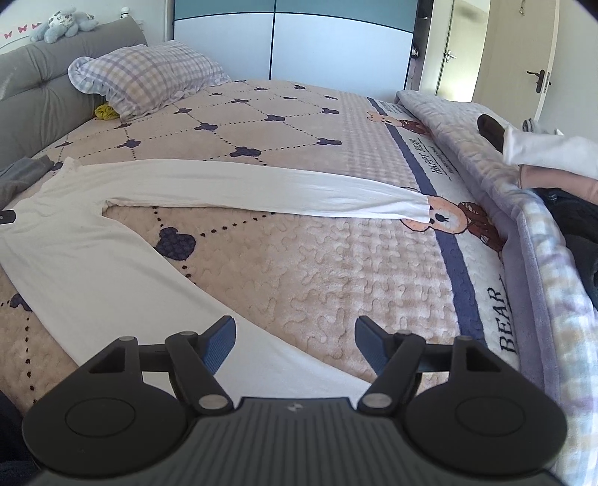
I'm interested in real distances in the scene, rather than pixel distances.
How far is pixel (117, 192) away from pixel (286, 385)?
Roughly 40 centimeters.

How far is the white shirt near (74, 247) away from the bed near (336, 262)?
Roughly 34 centimeters.

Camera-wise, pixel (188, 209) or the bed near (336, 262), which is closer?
The bed near (336, 262).

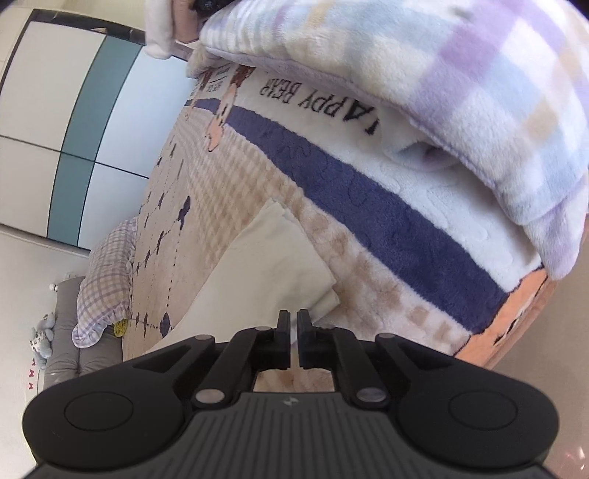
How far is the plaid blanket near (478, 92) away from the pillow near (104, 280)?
Roughly 133 centimeters.

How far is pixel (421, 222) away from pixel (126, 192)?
Roughly 216 centimeters.

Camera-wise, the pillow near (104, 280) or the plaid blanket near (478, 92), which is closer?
The plaid blanket.

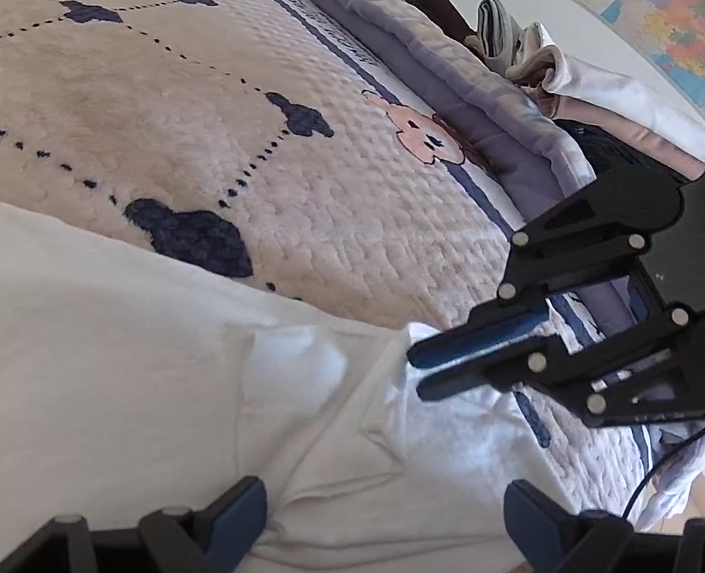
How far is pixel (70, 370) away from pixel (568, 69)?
Roughly 55 centimeters.

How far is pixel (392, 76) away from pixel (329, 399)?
Roughly 63 centimeters.

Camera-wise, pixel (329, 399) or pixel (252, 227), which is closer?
Pixel (329, 399).

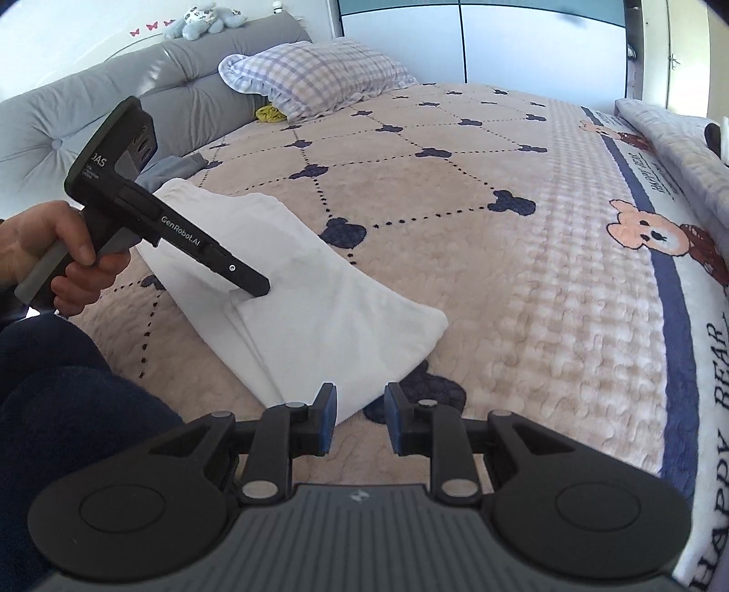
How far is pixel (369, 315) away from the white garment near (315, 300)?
Roughly 5 centimeters.

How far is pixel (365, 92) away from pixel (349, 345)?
Roughly 114 centimeters.

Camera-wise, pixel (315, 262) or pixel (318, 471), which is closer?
Pixel (318, 471).

